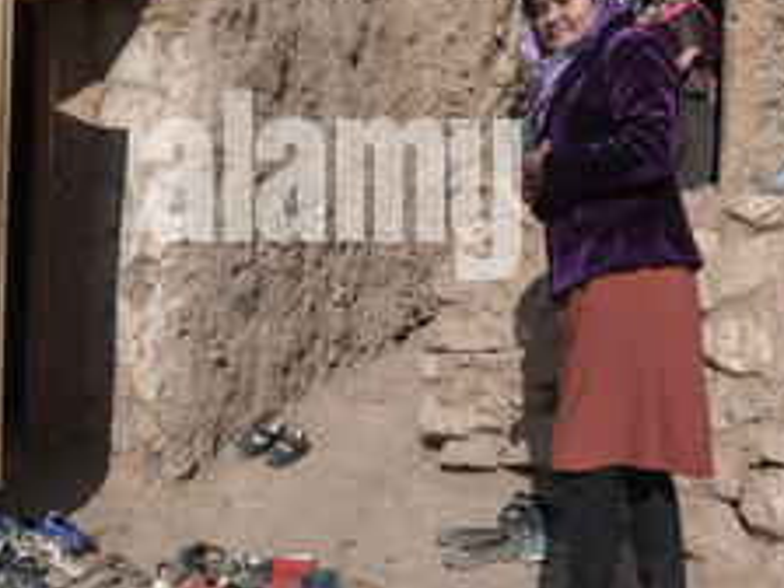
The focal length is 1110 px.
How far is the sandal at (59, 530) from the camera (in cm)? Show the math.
Edge pixels: (40, 518), (91, 549)
Physical size ≈ 18.1 cm
Size in pixels = √((91 - 40)² + (549 - 518)²) = 60 px
Distance = focal length × physical size / size in pixels = 1110 × 18.1 / 60 = 334.9 cm
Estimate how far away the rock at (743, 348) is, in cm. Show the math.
Edge pixels: (703, 345), (773, 345)
Physical size ≈ 23.4 cm
Size in pixels = 773 - 703 = 70 px
Distance = focal length × physical size / size in pixels = 1110 × 23.4 / 70 = 371.1 cm
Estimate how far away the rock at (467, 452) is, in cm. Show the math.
Edge pixels: (437, 450), (506, 452)
Physical size ≈ 26.2 cm
Size in pixels = √((506 - 437)² + (452 - 450)²) = 69 px
Distance = focal length × physical size / size in pixels = 1110 × 26.2 / 69 = 421.5 cm
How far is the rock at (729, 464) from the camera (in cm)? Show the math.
Edge pixels: (745, 424), (721, 500)
Physical size ≈ 25.3 cm
Size in pixels = √((745 - 721)² + (500 - 424)²) = 80 px
Distance = focal length × physical size / size in pixels = 1110 × 25.3 / 80 = 351.0 cm
